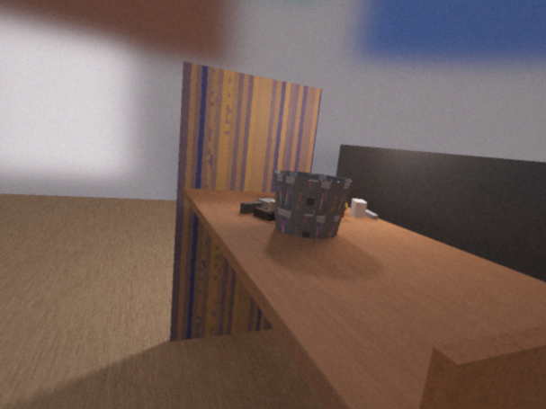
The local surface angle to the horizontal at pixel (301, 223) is 83 deg.
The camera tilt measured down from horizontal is 10 deg.
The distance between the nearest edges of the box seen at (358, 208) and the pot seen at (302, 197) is 26 centimetres.
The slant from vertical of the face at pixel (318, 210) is 7 deg.
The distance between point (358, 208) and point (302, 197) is 48 centimetres.
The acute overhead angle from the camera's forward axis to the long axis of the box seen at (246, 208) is 39 deg.
